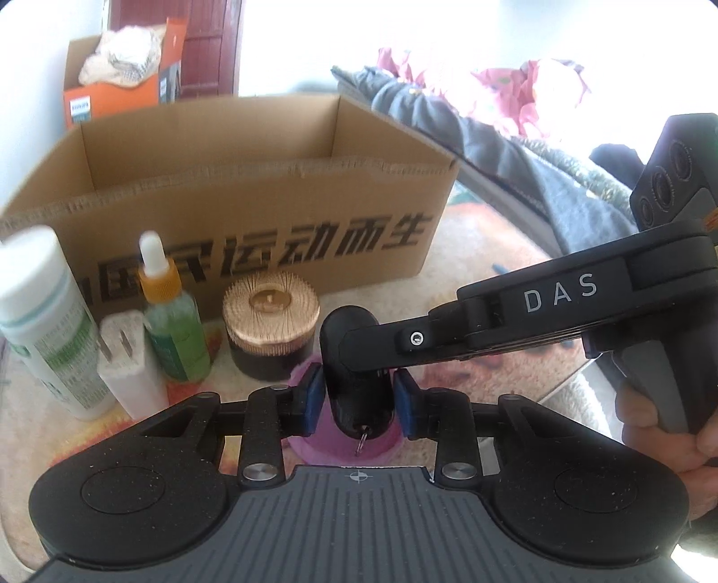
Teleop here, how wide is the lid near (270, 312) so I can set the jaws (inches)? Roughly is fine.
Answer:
2 in
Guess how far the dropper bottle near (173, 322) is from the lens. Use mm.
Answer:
It's roughly 149 mm from the lens.
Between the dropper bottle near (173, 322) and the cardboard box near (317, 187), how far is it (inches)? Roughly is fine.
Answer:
It's about 4 in.
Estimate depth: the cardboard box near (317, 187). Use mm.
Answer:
It's 180 mm away.
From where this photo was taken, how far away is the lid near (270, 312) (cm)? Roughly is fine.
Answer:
Estimated at 18 cm.
